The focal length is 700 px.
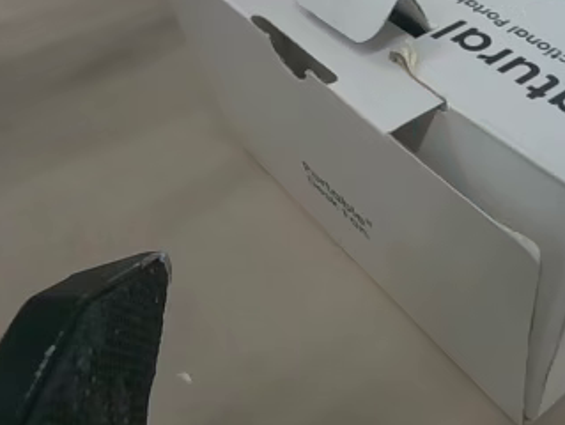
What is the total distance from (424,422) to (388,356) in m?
0.022

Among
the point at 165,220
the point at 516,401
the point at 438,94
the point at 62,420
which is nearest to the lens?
the point at 62,420

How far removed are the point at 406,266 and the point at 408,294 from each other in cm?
1.5

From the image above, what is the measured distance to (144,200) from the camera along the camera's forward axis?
0.814 feet

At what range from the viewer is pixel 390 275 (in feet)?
0.640

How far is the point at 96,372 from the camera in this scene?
77mm

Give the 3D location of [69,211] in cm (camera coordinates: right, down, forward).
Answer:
(-7.2, 0.0, 24.9)

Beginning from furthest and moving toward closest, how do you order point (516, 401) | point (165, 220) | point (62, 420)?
point (165, 220), point (516, 401), point (62, 420)

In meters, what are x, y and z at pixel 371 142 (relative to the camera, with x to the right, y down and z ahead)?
(0.020, -0.015, 0.153)

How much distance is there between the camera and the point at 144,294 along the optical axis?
0.313 feet

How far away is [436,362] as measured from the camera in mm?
192

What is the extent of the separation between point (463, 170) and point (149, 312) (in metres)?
0.075

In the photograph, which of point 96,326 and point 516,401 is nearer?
point 96,326

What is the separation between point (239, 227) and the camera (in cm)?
23.5

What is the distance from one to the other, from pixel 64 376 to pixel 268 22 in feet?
0.396

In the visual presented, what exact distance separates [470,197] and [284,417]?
8.2 cm

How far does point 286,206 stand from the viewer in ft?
0.784

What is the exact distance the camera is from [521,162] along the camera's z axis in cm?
12.5

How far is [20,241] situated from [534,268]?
17.5 cm

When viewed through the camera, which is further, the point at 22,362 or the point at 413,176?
the point at 413,176

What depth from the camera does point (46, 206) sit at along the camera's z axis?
0.252 metres

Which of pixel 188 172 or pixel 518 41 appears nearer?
pixel 518 41

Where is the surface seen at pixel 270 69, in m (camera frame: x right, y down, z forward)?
(-0.003, -0.036, 0.182)
